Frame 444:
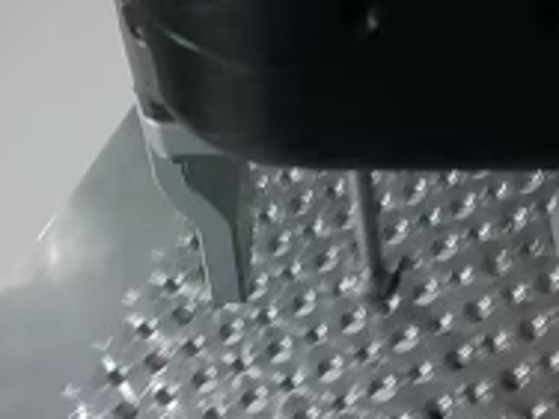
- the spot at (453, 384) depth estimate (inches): 12.0
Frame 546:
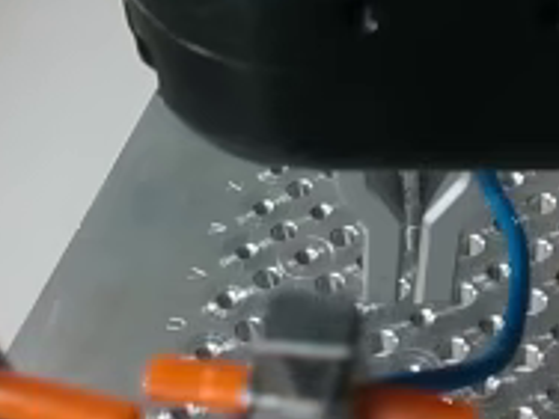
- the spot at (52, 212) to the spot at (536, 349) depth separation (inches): 45.8
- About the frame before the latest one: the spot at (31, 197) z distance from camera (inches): 15.8
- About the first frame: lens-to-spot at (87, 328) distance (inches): 13.6
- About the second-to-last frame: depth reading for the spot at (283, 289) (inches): 13.3
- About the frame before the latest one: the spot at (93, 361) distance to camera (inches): 13.3
